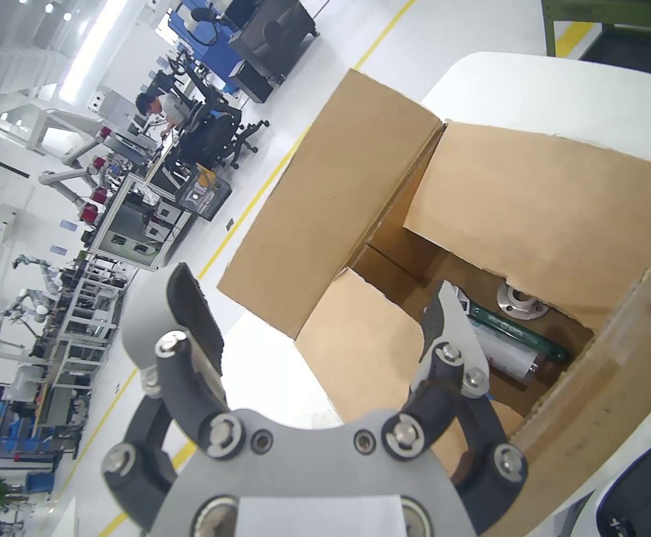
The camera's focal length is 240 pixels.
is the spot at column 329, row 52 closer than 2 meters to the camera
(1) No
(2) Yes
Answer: 1
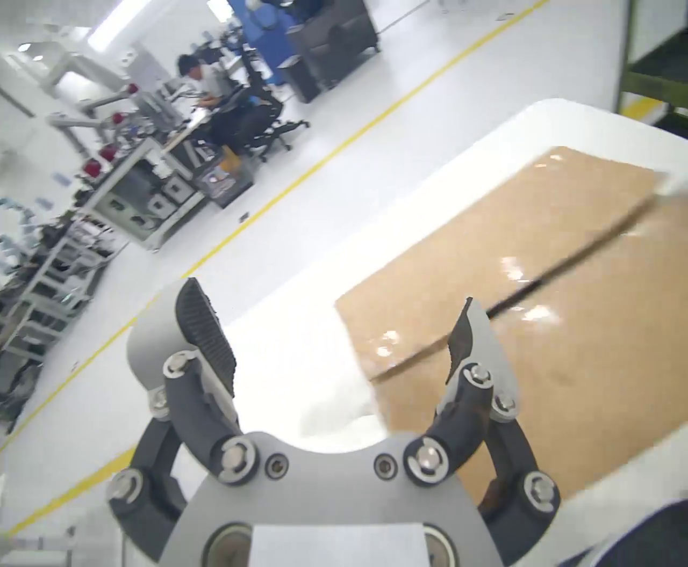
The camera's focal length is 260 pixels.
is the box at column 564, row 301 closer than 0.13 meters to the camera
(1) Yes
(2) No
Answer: 2
